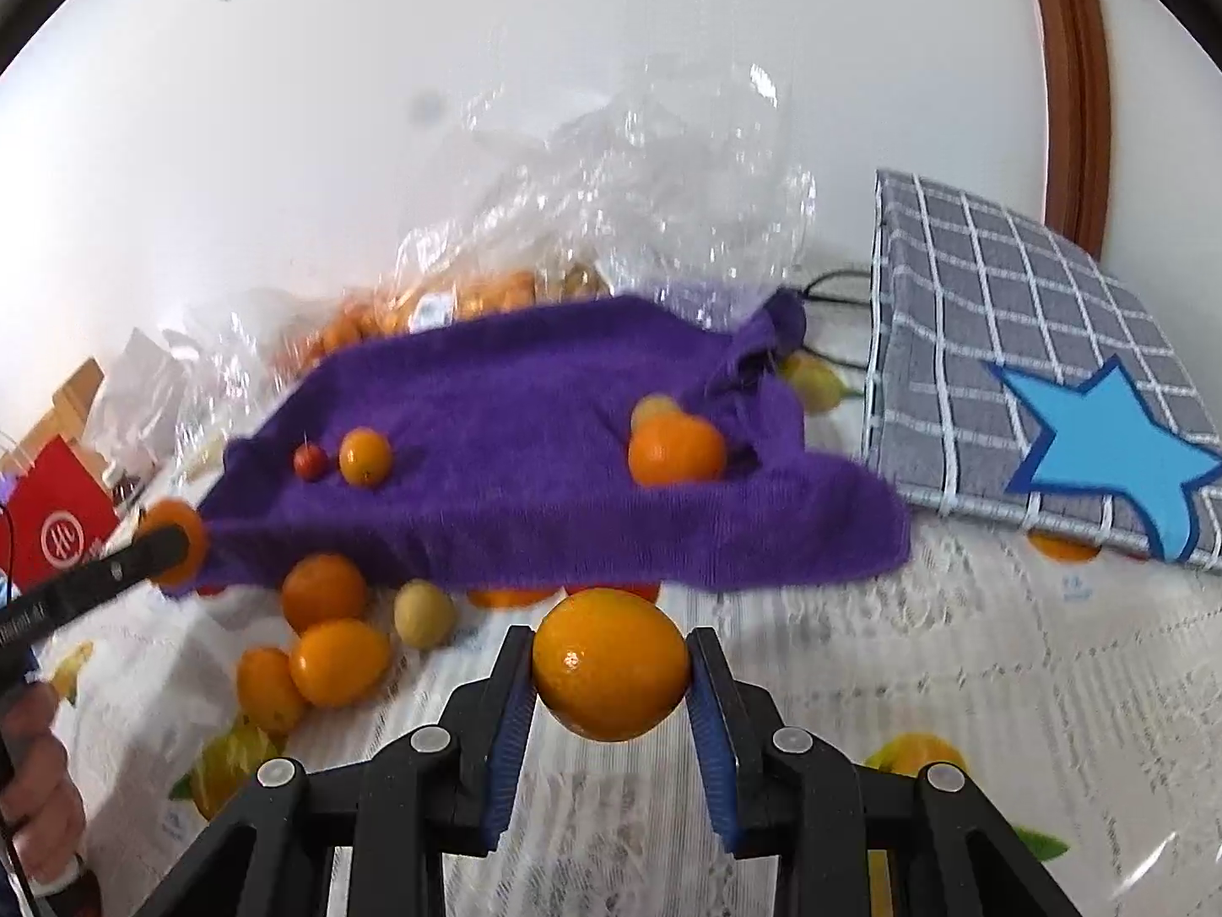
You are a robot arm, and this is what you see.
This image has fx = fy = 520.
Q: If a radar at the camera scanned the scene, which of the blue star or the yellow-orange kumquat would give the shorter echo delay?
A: the yellow-orange kumquat
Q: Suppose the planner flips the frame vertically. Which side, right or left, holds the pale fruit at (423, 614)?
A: left
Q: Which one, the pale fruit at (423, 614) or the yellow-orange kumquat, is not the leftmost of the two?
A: the yellow-orange kumquat
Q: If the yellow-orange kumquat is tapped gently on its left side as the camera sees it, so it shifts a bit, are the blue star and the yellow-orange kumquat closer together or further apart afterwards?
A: closer together
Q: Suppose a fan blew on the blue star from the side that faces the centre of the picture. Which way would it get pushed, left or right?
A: right
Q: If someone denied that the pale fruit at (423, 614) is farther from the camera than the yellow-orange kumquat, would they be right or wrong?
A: wrong
